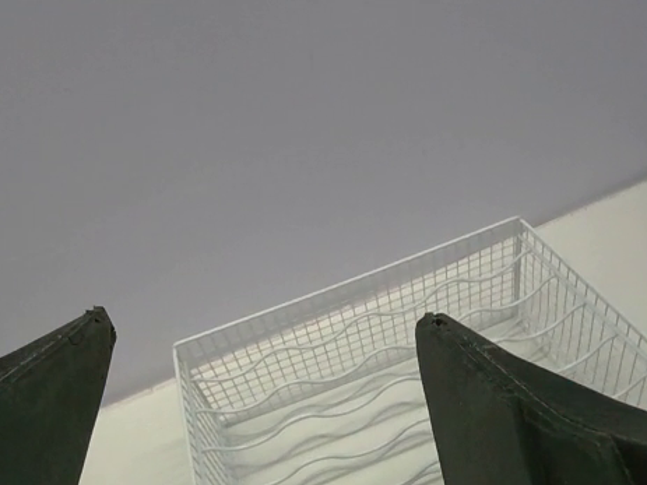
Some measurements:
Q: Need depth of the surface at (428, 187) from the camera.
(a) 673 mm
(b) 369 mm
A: a
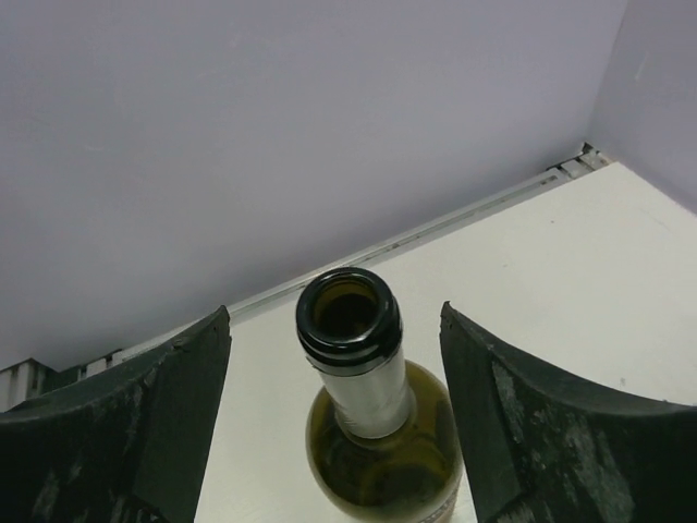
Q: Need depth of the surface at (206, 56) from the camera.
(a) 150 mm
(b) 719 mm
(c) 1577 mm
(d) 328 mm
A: d
